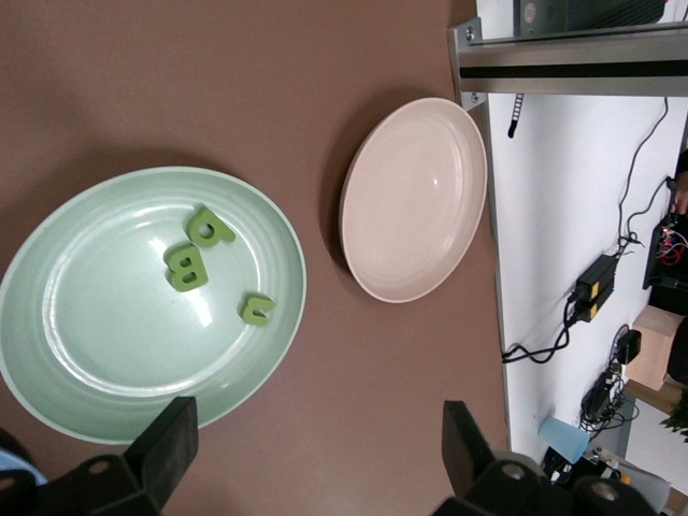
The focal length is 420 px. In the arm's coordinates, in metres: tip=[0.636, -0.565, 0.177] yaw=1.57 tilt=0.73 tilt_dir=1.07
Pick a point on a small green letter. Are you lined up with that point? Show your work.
Small green letter: at (187, 274)
Spot straight below the gripper: (176, 277)
Offset right in the image: about 0.008 m
Offset up in the image: about -0.001 m
Image right, in the arm's axes = (cos(yaw), sin(yaw)) = (cos(1.57), sin(1.57)) = (0.001, 1.000)
Image up, in the arm's axes = (-sin(yaw), cos(yaw)) = (-1.000, 0.001)
Move = offset right * image right + offset up * image up = 0.008 * (0.001, 1.000) + (-0.001) * (-1.000, 0.001) = (0.001, 0.008) m
New position = tip + move = (0.636, -0.565) + (0.001, 0.008) = (0.637, -0.557) m
Distance to move = sqrt(0.001^2 + 0.008^2) = 0.008 m
Lined up (within 0.02 m)? 0.008 < 0.02, so yes
